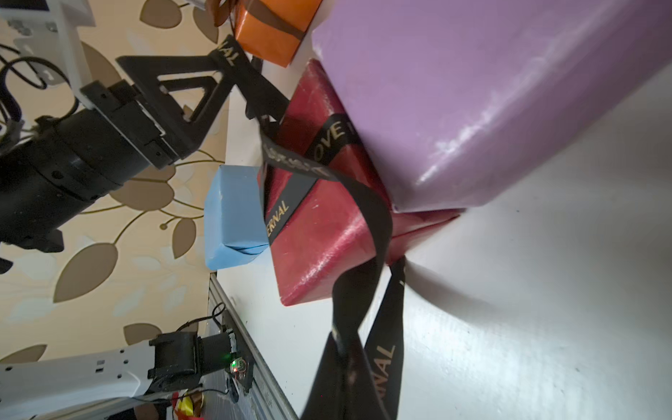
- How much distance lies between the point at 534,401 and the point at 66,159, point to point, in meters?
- Roughly 0.349 meters.
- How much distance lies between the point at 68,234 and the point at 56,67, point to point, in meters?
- Roughly 0.614 meters.
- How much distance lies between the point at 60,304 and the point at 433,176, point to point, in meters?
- Roughly 0.921 meters.
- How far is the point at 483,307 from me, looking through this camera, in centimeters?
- 15.0 centimeters or so.
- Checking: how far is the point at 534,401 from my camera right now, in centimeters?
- 12.9 centimeters from the camera.
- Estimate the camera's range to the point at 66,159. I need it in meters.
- I'd estimate 0.193 meters.
